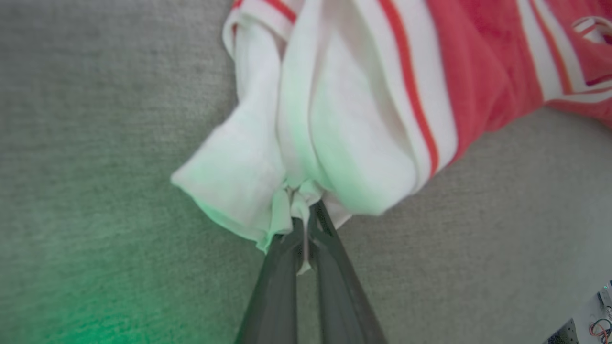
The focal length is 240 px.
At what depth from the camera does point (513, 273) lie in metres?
0.120

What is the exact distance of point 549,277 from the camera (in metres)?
0.122

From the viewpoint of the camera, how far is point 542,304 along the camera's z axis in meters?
0.123

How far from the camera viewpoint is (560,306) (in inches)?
4.73

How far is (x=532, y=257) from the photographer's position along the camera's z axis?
121 millimetres

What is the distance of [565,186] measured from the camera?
0.398 feet

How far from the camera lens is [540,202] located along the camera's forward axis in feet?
0.400

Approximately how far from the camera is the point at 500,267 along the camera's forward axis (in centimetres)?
11.9

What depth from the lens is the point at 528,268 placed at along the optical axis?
12.1 centimetres
